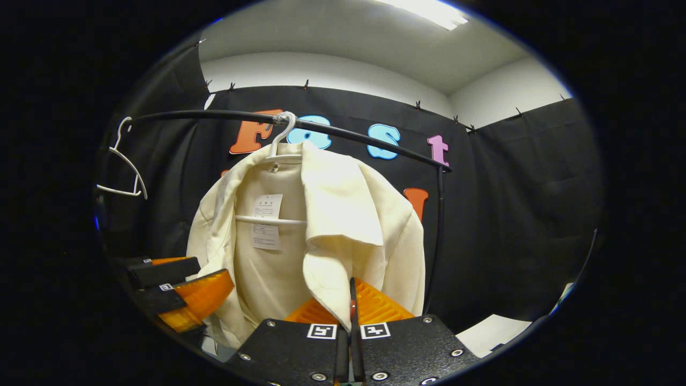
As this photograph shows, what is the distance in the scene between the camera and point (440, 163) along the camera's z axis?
0.42m

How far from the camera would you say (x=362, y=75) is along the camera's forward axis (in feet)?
4.74

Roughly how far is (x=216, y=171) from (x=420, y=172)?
1.21 meters

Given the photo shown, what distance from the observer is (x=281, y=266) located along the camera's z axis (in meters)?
0.23

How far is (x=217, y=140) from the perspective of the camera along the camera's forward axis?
794 millimetres

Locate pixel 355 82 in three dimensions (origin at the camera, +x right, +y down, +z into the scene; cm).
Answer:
(12.1, -135.9, 141.6)

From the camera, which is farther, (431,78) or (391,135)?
(431,78)

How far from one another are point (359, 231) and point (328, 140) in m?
0.84

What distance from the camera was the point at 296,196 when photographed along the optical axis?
0.24 metres

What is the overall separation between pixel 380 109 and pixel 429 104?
1.25 metres

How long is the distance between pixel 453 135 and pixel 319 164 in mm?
1294

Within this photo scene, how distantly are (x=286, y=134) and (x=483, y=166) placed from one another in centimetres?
137.4

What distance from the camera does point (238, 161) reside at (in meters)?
0.80

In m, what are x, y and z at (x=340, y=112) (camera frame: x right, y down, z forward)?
(-0.024, -0.576, 0.917)

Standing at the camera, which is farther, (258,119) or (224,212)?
(258,119)

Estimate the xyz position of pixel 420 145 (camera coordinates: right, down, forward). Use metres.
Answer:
(0.470, -0.357, 0.936)

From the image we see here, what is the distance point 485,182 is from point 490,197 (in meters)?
0.14

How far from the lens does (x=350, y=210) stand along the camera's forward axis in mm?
161

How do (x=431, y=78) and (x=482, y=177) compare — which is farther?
(x=431, y=78)

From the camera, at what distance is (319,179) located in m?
0.17

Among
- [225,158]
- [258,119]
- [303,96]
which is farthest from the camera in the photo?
[303,96]

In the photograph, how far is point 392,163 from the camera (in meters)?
0.92

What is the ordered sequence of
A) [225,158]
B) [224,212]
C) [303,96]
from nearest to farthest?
[224,212] < [225,158] < [303,96]
